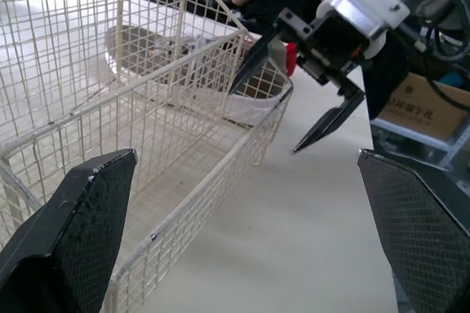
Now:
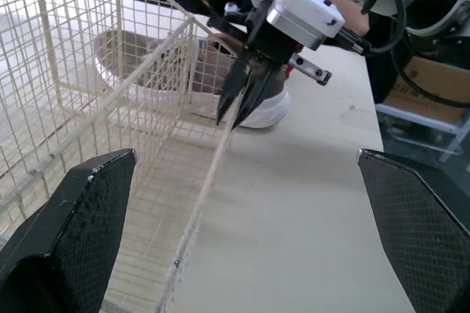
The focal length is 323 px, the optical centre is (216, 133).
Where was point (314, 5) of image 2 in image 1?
moved
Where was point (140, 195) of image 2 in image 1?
[150, 190]
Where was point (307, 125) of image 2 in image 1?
[306, 132]
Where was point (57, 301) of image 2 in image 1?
on the gripper
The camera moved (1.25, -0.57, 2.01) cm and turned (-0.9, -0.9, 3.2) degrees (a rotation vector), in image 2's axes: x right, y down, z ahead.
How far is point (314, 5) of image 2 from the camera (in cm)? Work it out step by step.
Same point in image 1: it moved, so can't triangulate
Depth by eye ≈ 22.2 cm
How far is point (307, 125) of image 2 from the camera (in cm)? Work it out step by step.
Same point in image 1: (306, 132)
Lens distortion: small
With the camera's turn undone = (306, 132) rotated by (0.9, 0.9, -3.2) degrees = (311, 122)
Disparity in x = 311 − 307 = 4 px, too small to triangulate
Depth by eye ≈ 41.9 cm
